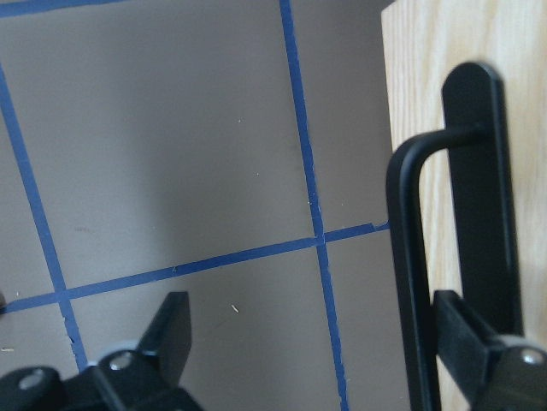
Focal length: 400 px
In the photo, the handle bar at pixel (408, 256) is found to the right of the gripper.
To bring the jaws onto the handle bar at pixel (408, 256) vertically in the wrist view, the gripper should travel 1.0 inches up.
